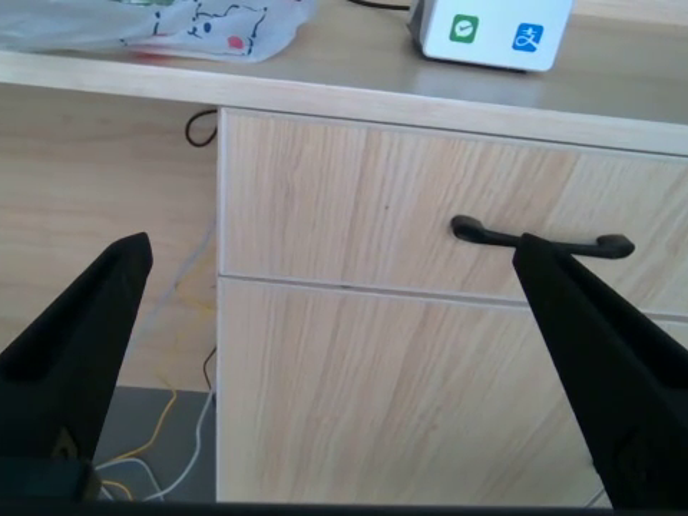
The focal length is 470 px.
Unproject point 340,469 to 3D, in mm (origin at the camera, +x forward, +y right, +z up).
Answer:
(545, -7, -249)

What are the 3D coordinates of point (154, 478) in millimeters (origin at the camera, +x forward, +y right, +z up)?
(965, -415, -479)

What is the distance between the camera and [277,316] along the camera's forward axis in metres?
0.386

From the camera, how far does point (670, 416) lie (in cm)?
7.7

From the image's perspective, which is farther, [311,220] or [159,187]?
[159,187]

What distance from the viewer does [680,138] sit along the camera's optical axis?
0.312 metres

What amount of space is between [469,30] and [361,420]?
36.7 centimetres

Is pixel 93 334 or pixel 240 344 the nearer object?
pixel 93 334

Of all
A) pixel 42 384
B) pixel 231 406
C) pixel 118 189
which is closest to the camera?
pixel 42 384

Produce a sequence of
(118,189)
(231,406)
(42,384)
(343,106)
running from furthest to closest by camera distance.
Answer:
(118,189)
(231,406)
(343,106)
(42,384)

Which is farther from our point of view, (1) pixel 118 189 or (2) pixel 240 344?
(1) pixel 118 189

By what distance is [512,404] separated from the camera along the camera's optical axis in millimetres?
487

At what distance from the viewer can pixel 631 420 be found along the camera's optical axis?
0.282ft

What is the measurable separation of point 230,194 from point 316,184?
5.8 cm

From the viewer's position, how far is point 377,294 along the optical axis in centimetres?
37.9

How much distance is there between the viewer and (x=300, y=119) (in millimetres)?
282

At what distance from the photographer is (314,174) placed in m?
0.306

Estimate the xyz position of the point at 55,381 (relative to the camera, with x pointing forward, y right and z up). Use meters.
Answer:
(0.074, -0.049, -0.021)

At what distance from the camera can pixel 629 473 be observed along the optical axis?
0.281 feet

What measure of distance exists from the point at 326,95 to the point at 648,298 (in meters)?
0.314

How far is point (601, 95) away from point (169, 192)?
68.4cm

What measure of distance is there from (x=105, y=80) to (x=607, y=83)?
0.342m

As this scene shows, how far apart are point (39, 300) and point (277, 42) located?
92.5 cm
